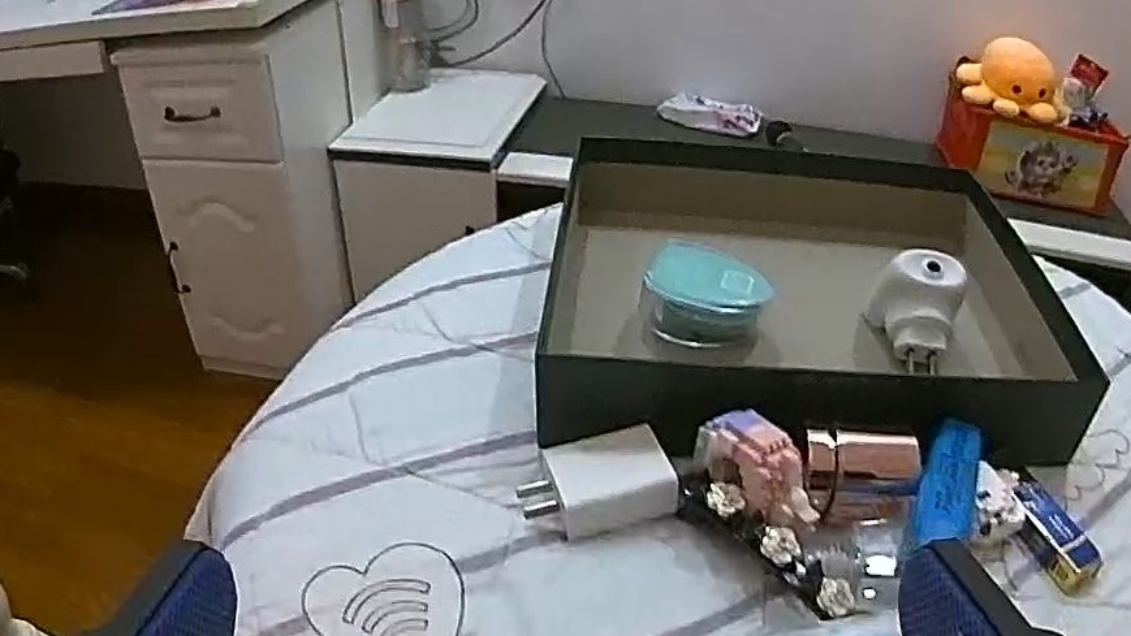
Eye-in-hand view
Q: If a waterline drawn on the image rose steadily from its bottom edge, which of the white charger or the white plug would it reach last? Return JSON.
A: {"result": "the white plug"}
Q: Suppose the white plug and a cup placed at the exact middle of the image trade positions. Which way does the cup travel, right or left? Return JSON.
A: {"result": "right"}
Q: Ranked by vertical place in the image, with rank 1 nearest the top edge, which of the white charger or the white plug has the higher-numbered rank? Return JSON.
A: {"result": "the white charger"}
Q: If the wrist camera were aimed at the white charger, which way should it pan to aim at the white plug, left or right? Return JSON.
A: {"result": "right"}
